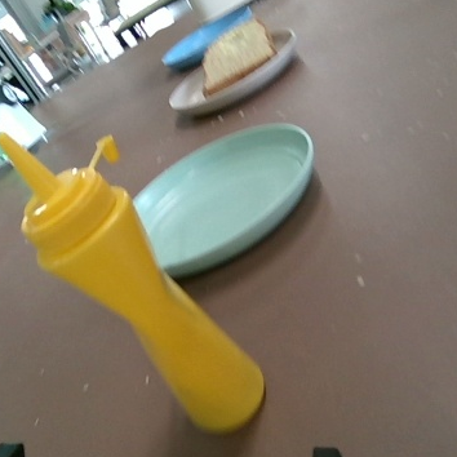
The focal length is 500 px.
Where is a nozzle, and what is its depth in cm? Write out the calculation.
Position in the image: (43, 182)
Edges: (7, 135), (52, 194)
Apparent size = √((52 − 7)² + (194 − 135)²) = 74 px
Physical size ≈ 2.8 cm
Distance from the camera = focal length × physical size / apparent size = 500 × 2.8 / 74 = 18.9 cm
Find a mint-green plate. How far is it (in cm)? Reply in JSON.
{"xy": [223, 196], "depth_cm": 46.0}
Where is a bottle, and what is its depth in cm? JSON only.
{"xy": [83, 227], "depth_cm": 20.0}
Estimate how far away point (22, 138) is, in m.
1.133
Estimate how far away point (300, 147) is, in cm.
43.2
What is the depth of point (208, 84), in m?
0.714
